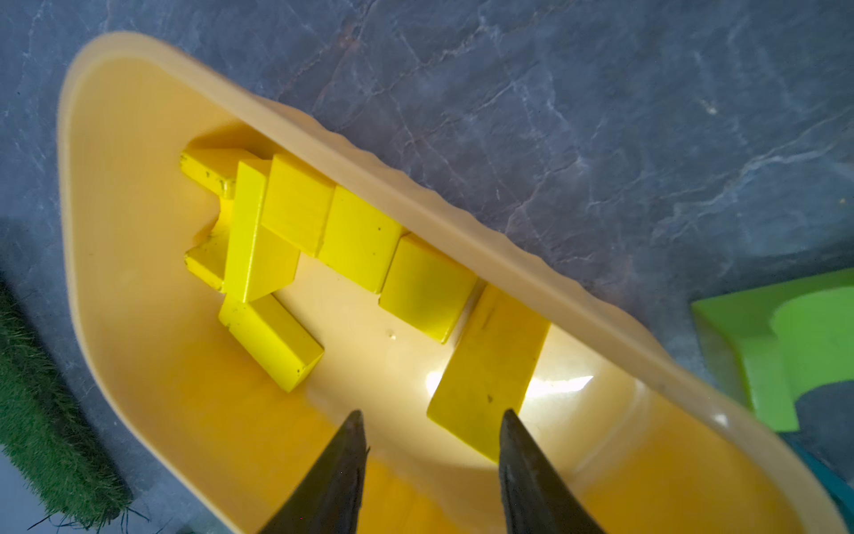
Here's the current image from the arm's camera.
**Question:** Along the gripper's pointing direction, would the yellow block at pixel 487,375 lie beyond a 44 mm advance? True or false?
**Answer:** false

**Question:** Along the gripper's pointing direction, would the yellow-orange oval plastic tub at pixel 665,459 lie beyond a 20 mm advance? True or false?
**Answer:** false

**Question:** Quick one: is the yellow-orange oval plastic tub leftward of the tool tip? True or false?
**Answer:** false

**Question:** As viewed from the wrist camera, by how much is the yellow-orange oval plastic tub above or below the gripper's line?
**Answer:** 23 mm down

